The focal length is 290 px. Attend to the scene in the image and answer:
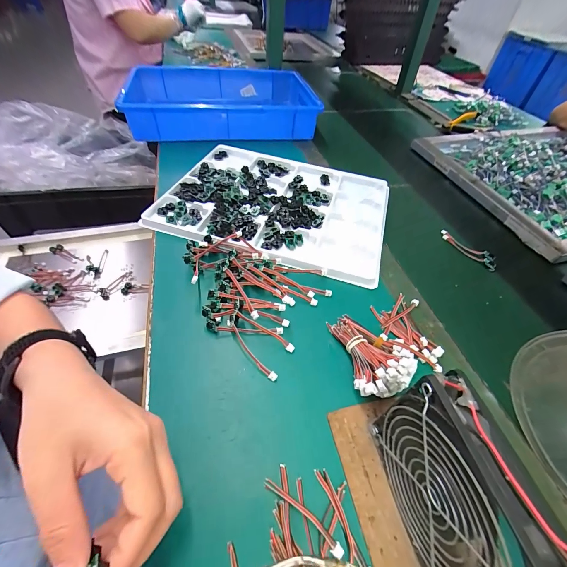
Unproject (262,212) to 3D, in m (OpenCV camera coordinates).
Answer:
(-0.034, -0.114, 0.458)

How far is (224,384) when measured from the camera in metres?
0.292

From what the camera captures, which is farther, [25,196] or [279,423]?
[25,196]

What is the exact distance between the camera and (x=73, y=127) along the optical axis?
963 mm

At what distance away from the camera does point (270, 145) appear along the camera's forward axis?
66.2 centimetres

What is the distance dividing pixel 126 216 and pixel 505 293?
101.4 cm

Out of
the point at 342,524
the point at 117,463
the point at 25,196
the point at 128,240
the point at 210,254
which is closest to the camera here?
the point at 117,463

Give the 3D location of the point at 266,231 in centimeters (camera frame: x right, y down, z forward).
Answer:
(-2.6, -8.0, 43.4)

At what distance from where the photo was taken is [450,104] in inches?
37.24

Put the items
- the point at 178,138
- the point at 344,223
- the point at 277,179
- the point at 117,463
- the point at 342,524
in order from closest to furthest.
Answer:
1. the point at 117,463
2. the point at 342,524
3. the point at 344,223
4. the point at 277,179
5. the point at 178,138

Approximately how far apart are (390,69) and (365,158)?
57.4cm

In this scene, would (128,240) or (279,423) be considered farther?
(128,240)

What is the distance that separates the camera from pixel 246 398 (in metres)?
0.283

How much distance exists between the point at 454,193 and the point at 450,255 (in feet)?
0.624

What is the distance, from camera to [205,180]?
518 mm

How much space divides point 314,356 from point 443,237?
32.5 cm

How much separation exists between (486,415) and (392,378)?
0.091 meters

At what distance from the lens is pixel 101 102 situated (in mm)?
1132

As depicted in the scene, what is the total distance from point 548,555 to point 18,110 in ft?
4.646

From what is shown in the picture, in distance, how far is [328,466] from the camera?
247mm

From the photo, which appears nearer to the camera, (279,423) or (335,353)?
(279,423)

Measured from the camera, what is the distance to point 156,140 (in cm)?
59.7

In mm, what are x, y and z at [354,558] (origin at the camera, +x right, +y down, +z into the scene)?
(51, 199, 207)
